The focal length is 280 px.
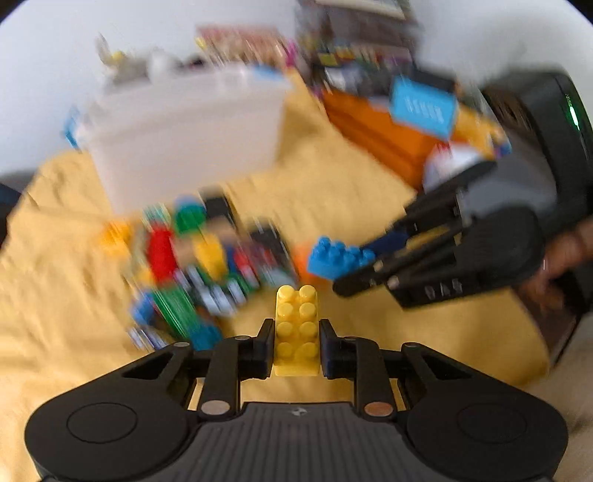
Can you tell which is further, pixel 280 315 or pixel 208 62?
pixel 208 62

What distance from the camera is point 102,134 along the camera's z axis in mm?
193

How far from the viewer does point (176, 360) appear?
0.081 meters

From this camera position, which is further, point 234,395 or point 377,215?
point 377,215

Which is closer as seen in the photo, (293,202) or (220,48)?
(293,202)

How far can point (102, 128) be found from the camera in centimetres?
18.9

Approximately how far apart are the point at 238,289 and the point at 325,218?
146 mm

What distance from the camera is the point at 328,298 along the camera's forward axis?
0.238 metres

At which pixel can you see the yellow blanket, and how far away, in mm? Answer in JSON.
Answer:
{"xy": [334, 185], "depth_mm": 359}

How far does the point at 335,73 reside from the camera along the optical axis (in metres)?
0.449

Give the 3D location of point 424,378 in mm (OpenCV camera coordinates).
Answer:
(37, 33, 70)

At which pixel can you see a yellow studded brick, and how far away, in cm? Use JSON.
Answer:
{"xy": [297, 323], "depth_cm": 13.3}

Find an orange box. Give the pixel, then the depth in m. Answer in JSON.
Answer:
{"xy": [378, 137], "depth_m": 0.422}

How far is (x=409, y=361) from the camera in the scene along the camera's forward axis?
83mm

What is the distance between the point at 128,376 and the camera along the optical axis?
0.070 meters

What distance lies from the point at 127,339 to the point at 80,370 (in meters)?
0.051

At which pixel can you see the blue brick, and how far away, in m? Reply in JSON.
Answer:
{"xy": [330, 256], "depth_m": 0.199}

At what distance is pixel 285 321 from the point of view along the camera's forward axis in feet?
0.438

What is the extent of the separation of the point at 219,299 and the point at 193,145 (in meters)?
0.187

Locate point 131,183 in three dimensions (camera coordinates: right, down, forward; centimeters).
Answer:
(-18.6, -9.0, 26.3)

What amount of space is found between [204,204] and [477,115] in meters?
0.461
